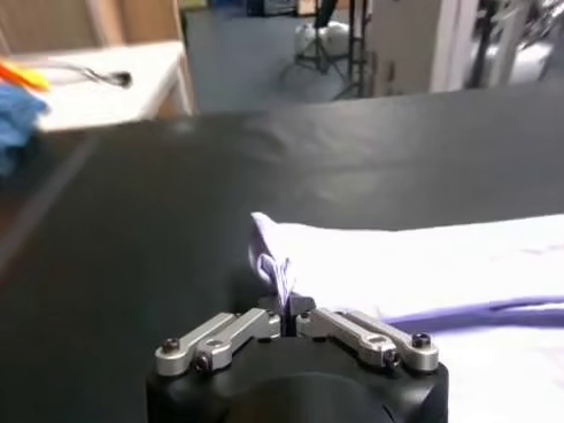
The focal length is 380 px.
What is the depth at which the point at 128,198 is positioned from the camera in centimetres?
40.3

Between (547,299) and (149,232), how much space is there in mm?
319

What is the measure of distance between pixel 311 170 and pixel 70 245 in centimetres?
25.5

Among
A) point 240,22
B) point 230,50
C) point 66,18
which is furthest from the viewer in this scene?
point 240,22

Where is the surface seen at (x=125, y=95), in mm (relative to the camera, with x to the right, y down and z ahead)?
(-297, -219, 705)

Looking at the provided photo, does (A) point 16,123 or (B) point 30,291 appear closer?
(B) point 30,291

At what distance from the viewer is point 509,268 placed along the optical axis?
0.28 meters

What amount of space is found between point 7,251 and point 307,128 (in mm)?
367

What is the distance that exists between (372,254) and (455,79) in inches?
46.33

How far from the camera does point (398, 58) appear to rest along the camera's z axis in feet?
4.96

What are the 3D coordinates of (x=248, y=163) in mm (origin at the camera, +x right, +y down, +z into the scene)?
(-40, -56, 443)

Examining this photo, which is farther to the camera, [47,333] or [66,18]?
[66,18]

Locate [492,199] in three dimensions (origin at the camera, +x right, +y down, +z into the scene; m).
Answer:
(0.195, -0.011, 0.355)

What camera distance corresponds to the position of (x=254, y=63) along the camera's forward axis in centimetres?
365.6

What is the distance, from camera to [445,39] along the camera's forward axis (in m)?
1.18

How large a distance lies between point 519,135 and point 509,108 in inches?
3.10

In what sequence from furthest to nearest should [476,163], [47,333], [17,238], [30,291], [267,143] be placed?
[267,143], [476,163], [17,238], [30,291], [47,333]

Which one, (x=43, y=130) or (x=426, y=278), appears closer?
(x=426, y=278)

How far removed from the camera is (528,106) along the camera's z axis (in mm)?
511

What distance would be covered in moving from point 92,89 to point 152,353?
2.242 feet

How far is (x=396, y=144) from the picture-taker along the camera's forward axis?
45.5 cm

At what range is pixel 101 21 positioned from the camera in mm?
1606

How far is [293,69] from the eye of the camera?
3.41m
